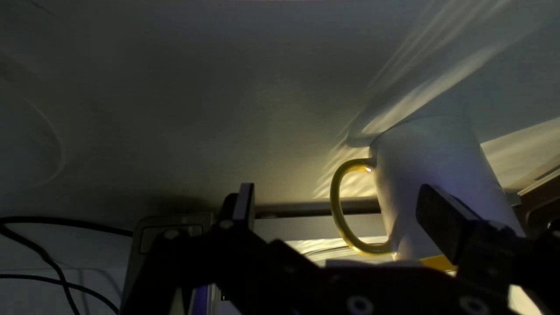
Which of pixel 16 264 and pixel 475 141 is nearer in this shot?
pixel 475 141

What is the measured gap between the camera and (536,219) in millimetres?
332

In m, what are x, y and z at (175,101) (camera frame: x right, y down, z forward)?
(-0.063, -0.035, 0.188)

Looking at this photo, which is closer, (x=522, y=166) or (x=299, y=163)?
(x=299, y=163)

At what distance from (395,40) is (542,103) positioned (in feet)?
0.466

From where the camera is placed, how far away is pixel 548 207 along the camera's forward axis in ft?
1.058

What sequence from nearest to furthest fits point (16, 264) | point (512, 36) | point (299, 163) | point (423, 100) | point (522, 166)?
point (512, 36)
point (423, 100)
point (299, 163)
point (522, 166)
point (16, 264)

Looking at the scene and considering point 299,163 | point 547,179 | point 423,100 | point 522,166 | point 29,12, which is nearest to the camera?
point 29,12

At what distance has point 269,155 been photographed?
0.252 meters

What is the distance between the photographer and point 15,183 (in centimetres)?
24.3

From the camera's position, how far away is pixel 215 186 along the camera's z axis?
0.970 feet

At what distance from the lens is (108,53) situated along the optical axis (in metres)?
0.155

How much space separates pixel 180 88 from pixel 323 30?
8.8 cm

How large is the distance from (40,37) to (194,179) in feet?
0.528

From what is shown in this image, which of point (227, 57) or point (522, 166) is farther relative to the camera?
point (522, 166)

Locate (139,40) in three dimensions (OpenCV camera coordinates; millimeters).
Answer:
(-68, -58, 150)

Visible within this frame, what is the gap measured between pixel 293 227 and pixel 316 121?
6.44 inches

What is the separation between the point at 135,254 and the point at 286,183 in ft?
0.535

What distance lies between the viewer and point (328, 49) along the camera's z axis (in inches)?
6.35

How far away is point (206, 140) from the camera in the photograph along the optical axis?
0.227 metres

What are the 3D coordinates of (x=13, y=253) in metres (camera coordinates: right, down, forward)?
(-0.386, 0.142, 0.442)

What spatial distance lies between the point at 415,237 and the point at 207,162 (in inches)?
6.54

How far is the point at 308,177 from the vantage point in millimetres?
294
